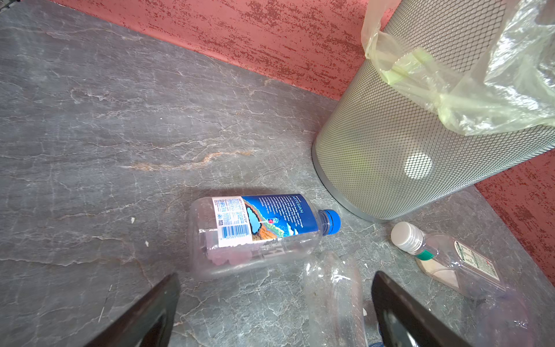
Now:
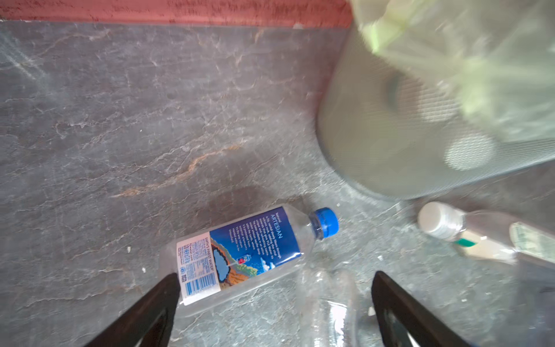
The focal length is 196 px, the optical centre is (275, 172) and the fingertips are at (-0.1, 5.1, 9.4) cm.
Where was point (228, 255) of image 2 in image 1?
[259, 214]
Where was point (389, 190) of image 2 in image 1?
[370, 208]
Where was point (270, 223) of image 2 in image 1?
[292, 201]
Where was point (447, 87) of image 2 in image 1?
[430, 107]
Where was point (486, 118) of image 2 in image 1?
[453, 123]
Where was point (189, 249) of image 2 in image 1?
[225, 202]
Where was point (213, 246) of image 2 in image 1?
[246, 205]
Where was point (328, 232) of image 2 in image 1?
[332, 230]
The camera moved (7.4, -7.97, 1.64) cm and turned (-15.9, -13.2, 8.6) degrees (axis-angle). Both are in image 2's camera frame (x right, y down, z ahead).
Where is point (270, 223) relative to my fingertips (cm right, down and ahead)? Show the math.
Match in image 1: (292, 201)
Lens distortion: small
Without the rotation = (292, 201) rotated by (15.9, 13.2, -8.6) degrees = (340, 140)
Parallax in y = 140 - 223 = -83 px
Pixels from centre = 140 - 172 = -32 px
Depth = (focal length × move down - pixels from centre × move ahead) / parallax = (196 × (-7.97) - (-32) × 1.64) / (-83) = (-1562.12 - (-52.48)) / (-83) = -1509.64 / (-83) = 18.2 cm
Right of the camera ≈ -0.5 cm
Down from the camera ≈ 4.5 cm
From the fingertips = (right, down, depth) - fingertips = (-0.5, 4.5, 18.2) - (-0.1, 5.1, 9.4) = (-0.4, -0.6, 8.8) cm
Between the fingers? no
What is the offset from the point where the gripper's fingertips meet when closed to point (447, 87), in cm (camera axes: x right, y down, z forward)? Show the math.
Match in image 1: (430, 107)
Lens distortion: small
Without the rotation = (430, 107) rotated by (15.9, 13.2, -8.6) degrees = (545, -35)
Parallax in y = -35 - 87 = -122 px
Pixels from centre = -35 - 172 = -207 px
Depth = (focal length × move down - pixels from centre × move ahead) / parallax = (196 × (-7.97) - (-207) × 1.64) / (-122) = (-1562.12 - (-339.48)) / (-122) = -1222.64 / (-122) = 10.0 cm
Right of the camera ≈ 8.9 cm
Down from the camera ≈ -4.1 cm
From the fingertips = (right, down, depth) - fingertips = (8.9, -4.1, 10.0) - (-0.1, 5.1, 9.4) = (9.0, -9.2, 0.6) cm
Between the fingers? no
